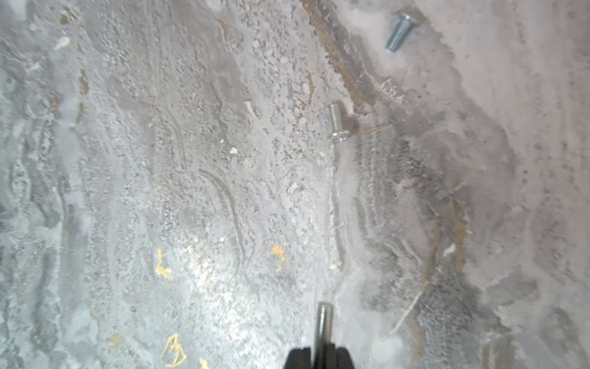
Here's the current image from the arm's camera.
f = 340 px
| the screw at [322, 320] distance from viewpoint | 0.096 m |
| the surface at [328, 194] camera depth | 0.161 m |
| deeper object, the surface at [66, 268] vs the surface at [580, 331] | the surface at [66, 268] |
| depth of the surface at [48, 345] | 0.197 m |
